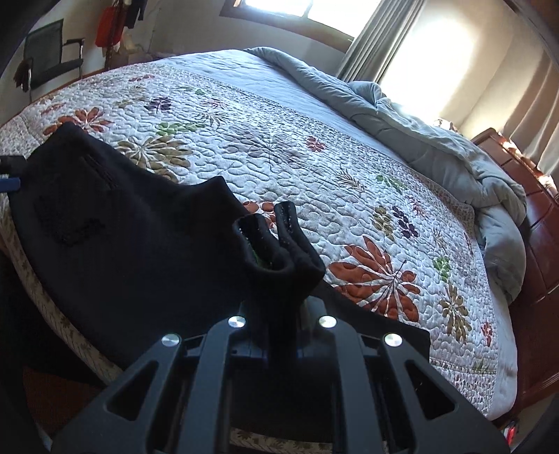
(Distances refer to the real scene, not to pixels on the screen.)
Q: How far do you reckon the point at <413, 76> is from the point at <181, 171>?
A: approximately 213.9 cm
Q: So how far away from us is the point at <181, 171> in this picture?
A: approximately 27.4 cm
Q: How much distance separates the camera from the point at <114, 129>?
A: approximately 27.0 cm
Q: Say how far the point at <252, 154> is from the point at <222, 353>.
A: approximately 34.5 cm
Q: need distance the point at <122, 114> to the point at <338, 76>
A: approximately 180.3 cm
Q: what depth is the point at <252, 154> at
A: approximately 35.9 cm
